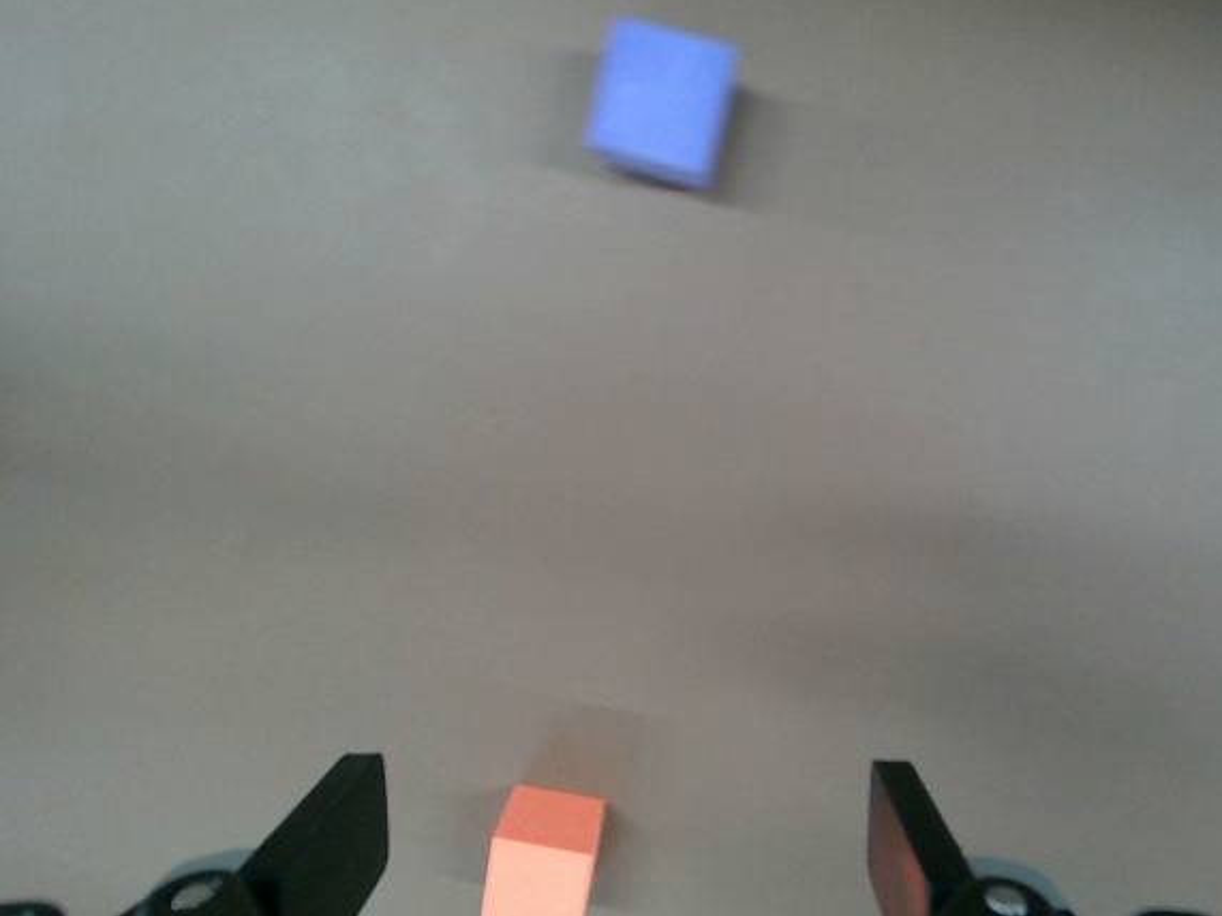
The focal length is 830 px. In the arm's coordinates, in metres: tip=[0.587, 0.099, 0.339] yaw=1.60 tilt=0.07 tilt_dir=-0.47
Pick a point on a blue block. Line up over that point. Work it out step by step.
Blue block: pixel (664, 90)
Where the gripper would land: (686, 472)
Gap right in the picture: about -0.006 m
Gap up in the picture: about 0.200 m
Picture right, in the arm's axes = (cos(yaw), sin(yaw)) = (cos(1.60), sin(1.60)) = (-0.029, 1.000)
Picture up, in the arm's axes = (-sin(yaw), cos(yaw)) = (-1.000, -0.029)
Move = gap right * picture right + gap up * picture up = -0.006 * (-0.029, 1.000) + 0.200 * (-1.000, -0.029) = (-0.200, -0.012) m
Goal = tip + move = (0.587, 0.099) + (-0.200, -0.012) = (0.387, 0.087) m
Length of the move = sqrt((-0.200)^2 + (-0.012)^2) = 0.200 m
Already lined up (within 0.02 m)? 0.200 >= 0.02, so no
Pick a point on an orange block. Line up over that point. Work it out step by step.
Orange block: pixel (544, 846)
Where the gripper would land: (686, 472)
Gap right in the picture: about -0.085 m
Gap up in the picture: about -0.216 m
Picture right, in the arm's axes = (cos(yaw), sin(yaw)) = (cos(1.60), sin(1.60)) = (-0.029, 1.000)
Picture up, in the arm's axes = (-sin(yaw), cos(yaw)) = (-1.000, -0.029)
Move = gap right * picture right + gap up * picture up = -0.085 * (-0.029, 1.000) + (-0.216) * (-1.000, -0.029) = (0.218, -0.079) m
Goal = tip + move = (0.587, 0.099) + (0.218, -0.079) = (0.805, 0.020) m
Length of the move = sqrt(0.218^2 + (-0.079)^2) = 0.232 m
Already lined up (within 0.02 m)? 0.232 >= 0.02, so no
